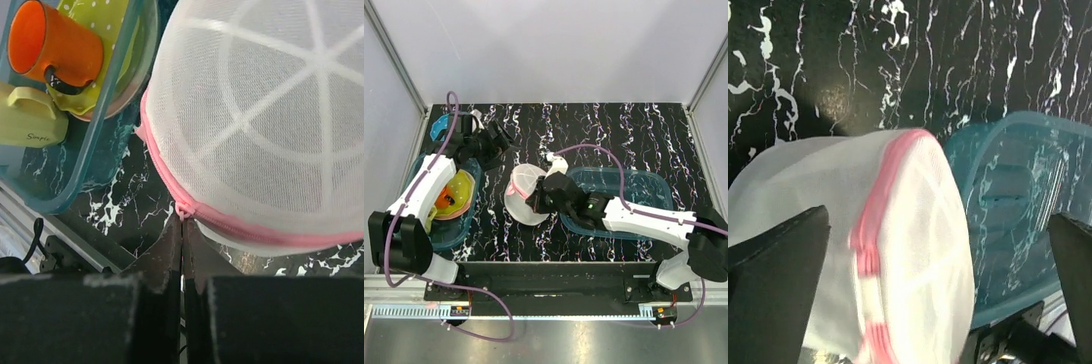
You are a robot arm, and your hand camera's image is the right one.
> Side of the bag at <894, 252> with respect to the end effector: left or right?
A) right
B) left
B
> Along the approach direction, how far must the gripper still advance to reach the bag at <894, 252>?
0.5 centimetres
